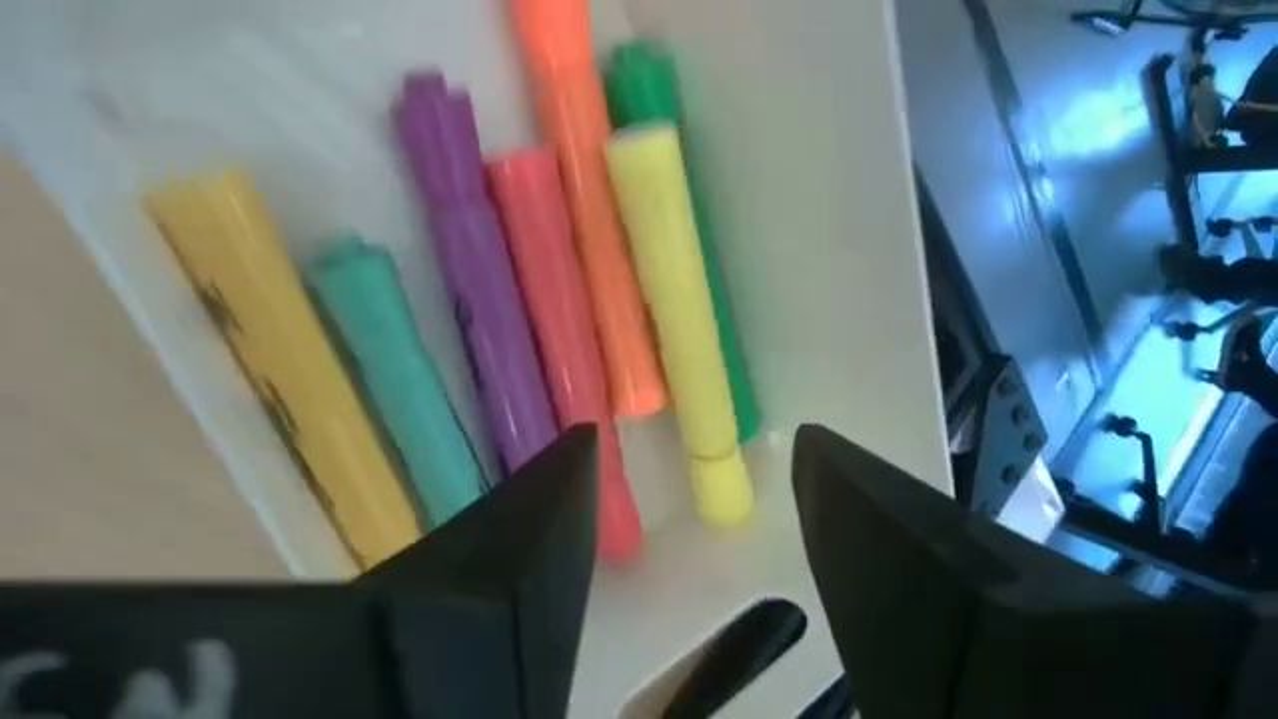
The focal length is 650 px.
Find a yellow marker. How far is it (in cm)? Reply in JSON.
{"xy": [645, 158], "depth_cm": 16.1}
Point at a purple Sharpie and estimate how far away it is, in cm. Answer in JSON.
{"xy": [436, 130], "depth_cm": 14.8}
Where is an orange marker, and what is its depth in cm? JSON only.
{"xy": [570, 82], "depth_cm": 15.9}
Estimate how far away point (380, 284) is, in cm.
14.2
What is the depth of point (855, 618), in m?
0.084
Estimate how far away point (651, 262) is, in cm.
16.7
